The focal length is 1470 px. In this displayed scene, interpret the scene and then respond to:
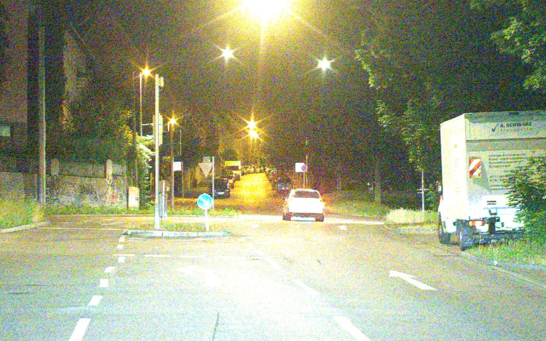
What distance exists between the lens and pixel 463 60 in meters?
42.5

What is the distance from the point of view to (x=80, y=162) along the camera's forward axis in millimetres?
70952

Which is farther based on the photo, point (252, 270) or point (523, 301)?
point (252, 270)

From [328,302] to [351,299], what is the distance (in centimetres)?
58

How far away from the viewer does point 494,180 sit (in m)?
31.5

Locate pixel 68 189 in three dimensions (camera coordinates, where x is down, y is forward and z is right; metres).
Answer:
(0.92, 69.92, -9.71)

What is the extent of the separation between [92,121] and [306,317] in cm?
6066

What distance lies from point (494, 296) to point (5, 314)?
7221mm

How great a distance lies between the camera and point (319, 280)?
22.6m

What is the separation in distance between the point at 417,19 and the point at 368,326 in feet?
105

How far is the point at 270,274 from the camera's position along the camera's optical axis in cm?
2401

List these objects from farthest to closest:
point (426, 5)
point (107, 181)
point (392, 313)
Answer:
point (107, 181) > point (426, 5) > point (392, 313)

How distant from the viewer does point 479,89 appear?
42.4 m

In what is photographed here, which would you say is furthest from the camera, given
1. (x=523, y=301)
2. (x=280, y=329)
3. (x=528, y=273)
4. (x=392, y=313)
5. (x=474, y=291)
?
(x=528, y=273)

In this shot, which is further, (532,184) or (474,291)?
(532,184)

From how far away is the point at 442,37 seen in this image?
42.1m

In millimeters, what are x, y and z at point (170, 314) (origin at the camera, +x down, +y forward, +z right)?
(1648, 16905, -1178)

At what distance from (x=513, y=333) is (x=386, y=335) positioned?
4.83 ft

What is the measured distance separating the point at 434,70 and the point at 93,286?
25229mm

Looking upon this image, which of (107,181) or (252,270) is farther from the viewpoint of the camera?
(107,181)

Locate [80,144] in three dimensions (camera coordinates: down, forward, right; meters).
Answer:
(-1.26, 71.46, -9.36)

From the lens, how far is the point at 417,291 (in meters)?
21.1

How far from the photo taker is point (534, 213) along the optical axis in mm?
31542
